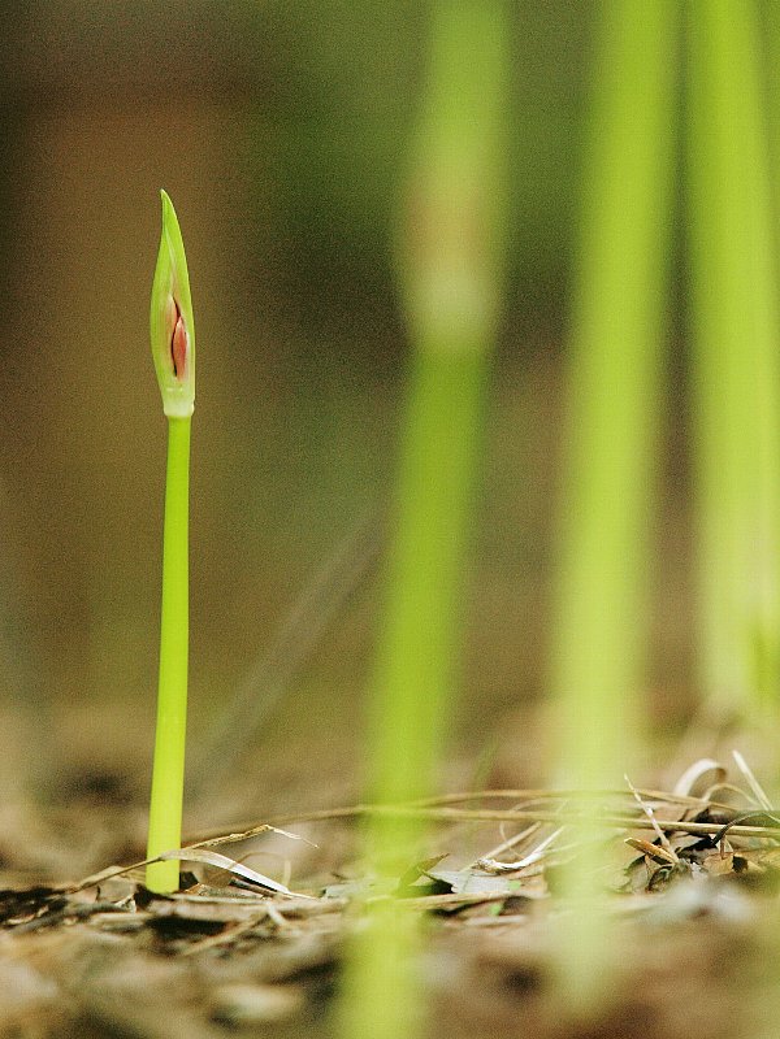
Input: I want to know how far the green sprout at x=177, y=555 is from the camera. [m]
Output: 0.325
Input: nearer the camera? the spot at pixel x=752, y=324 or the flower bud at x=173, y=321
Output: flower bud at x=173, y=321
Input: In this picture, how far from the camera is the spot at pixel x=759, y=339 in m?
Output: 0.396
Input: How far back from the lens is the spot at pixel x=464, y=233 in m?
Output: 0.250
